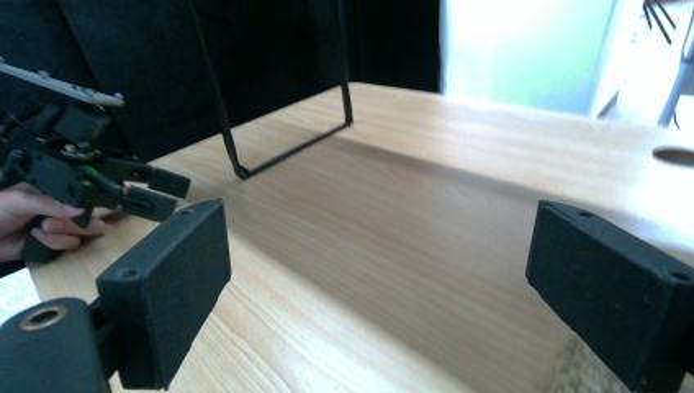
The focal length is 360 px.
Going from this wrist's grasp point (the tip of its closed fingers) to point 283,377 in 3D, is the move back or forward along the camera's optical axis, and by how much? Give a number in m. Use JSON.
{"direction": "forward", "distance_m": 0.099}

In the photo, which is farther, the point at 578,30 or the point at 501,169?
the point at 578,30

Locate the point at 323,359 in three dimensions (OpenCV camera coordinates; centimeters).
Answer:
(-1.4, 10.1, 22.0)

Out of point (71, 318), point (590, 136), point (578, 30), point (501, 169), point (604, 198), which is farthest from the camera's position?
point (578, 30)

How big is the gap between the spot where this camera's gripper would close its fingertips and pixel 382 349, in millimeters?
141

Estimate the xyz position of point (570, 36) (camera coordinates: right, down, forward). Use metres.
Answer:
(0.951, -0.674, 1.496)

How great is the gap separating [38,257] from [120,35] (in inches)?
38.10

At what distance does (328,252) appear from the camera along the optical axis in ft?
0.994

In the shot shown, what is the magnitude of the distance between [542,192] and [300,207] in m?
0.239

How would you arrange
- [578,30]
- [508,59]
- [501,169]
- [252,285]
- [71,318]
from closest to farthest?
[71,318], [252,285], [501,169], [578,30], [508,59]

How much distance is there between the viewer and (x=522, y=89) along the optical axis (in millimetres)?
1718

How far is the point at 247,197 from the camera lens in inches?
15.48

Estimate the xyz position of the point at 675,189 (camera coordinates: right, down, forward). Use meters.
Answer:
(0.303, -0.006, 0.326)

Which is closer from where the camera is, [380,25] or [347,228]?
[347,228]

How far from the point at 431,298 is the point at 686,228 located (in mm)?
219

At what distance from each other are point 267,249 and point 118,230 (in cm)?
17.4

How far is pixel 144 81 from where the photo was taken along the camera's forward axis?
1.125m

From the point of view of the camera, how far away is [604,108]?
188.3 cm

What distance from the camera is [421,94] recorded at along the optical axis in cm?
62.4

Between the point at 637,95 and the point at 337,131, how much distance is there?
2.490 meters

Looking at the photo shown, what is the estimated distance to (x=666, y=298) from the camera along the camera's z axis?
61 millimetres

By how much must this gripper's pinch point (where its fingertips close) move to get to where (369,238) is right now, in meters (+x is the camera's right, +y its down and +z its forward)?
(0.011, 0.031, 0.200)

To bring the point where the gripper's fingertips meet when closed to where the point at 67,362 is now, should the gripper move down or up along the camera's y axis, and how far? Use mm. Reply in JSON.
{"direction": "down", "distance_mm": 17}

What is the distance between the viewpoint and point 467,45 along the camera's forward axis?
1778 mm

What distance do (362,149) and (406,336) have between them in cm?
28.0

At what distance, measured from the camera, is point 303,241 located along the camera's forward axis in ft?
1.047

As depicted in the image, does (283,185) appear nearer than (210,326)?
No
